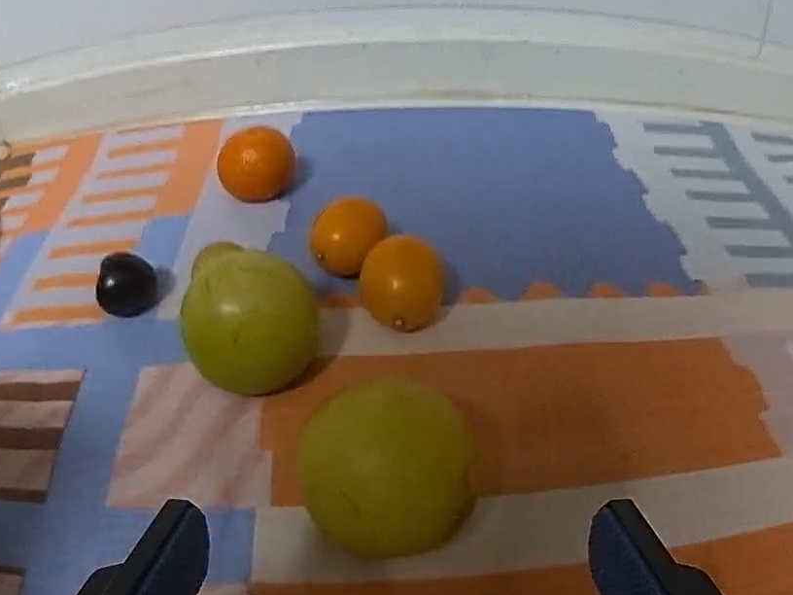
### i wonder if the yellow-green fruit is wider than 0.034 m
yes

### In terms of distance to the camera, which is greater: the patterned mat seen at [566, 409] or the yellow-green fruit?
the patterned mat

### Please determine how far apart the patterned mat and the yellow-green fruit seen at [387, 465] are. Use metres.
about 0.088 m

